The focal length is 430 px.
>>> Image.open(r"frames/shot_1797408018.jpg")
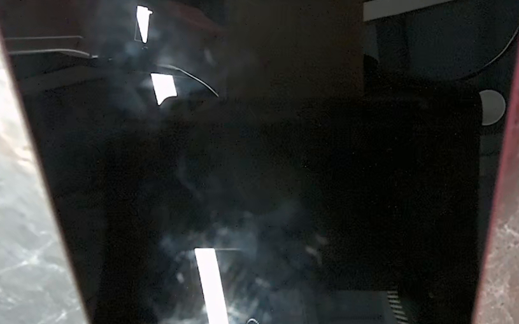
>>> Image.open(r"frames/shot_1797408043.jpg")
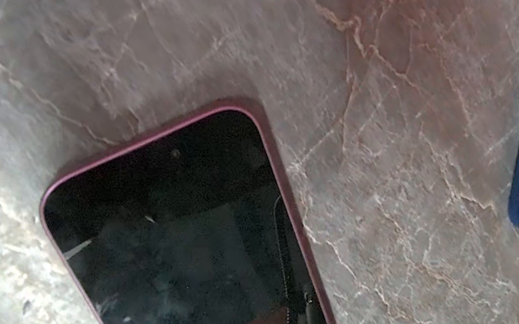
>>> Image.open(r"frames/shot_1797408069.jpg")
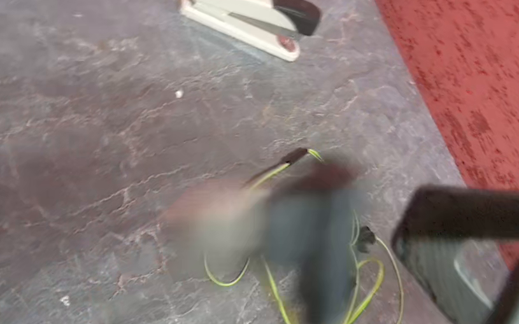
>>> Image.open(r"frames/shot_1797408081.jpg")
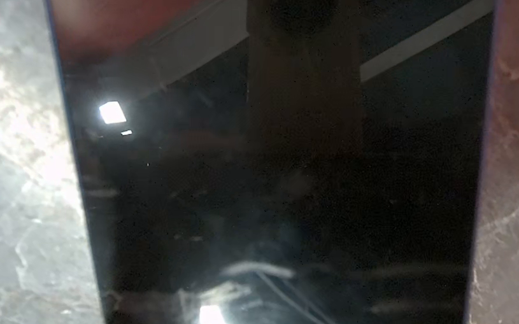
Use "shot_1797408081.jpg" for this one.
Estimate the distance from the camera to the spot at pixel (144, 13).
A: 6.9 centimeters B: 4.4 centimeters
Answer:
A
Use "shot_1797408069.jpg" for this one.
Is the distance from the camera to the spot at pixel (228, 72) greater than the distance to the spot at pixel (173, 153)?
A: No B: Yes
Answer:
B
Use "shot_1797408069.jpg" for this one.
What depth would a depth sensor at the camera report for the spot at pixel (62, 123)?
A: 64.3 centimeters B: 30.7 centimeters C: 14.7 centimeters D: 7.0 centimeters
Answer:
B
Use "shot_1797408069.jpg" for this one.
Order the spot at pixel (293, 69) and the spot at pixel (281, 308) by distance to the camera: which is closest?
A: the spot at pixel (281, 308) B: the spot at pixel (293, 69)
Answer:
A
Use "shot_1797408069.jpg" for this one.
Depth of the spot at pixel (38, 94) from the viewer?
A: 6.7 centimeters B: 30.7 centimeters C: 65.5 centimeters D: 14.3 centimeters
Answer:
B
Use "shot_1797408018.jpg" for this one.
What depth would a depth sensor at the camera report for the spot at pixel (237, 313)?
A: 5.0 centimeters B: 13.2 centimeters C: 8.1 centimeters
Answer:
C
